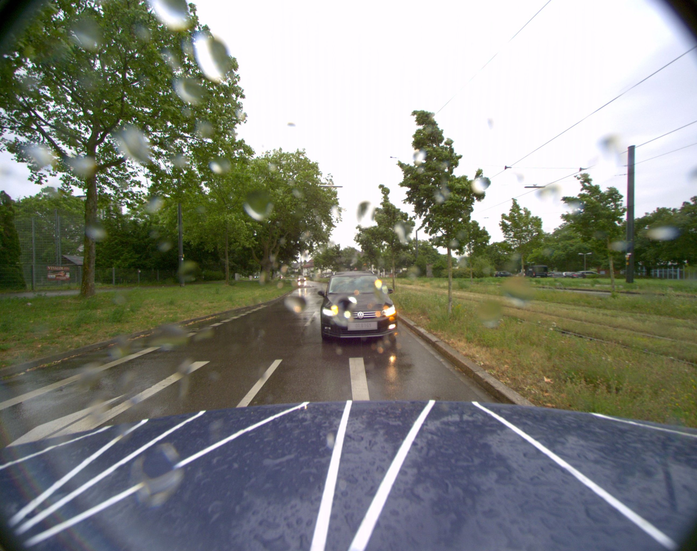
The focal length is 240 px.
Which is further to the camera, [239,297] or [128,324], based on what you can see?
[239,297]

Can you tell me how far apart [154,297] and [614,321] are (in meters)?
19.1

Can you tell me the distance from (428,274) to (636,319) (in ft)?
153

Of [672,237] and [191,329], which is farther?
[672,237]

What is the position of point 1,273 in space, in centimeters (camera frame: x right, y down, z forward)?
(-1870, -24, 1315)

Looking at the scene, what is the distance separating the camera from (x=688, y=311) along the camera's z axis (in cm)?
788

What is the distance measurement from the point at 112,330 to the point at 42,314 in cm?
294

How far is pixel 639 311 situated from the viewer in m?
8.84

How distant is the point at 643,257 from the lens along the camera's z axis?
33.4 m

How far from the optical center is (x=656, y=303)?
906 centimetres

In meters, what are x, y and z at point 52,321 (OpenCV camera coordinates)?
(-8.50, 1.24, 7.01)

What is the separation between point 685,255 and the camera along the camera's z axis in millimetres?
26539

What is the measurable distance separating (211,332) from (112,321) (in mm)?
2700

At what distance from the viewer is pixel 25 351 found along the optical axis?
203 inches

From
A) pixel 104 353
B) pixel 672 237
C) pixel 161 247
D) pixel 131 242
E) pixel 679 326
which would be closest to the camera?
pixel 104 353

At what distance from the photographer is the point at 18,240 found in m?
14.0

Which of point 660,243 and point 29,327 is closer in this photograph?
point 29,327

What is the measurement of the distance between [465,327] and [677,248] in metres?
39.4

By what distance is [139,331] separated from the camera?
282 inches

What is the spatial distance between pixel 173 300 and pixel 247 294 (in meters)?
5.88

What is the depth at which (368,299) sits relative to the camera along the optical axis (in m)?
6.03

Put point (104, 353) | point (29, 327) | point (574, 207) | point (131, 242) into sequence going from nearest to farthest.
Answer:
point (104, 353) < point (29, 327) < point (574, 207) < point (131, 242)

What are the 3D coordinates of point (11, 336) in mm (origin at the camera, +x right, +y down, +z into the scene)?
(-7796, 1335, 5647)
